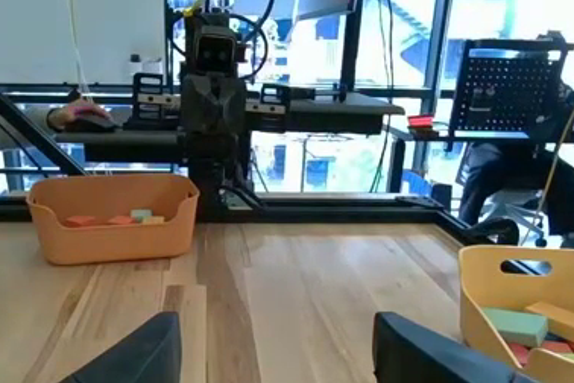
distance, fingertips to the green block located at (521, 327):
39.0 cm
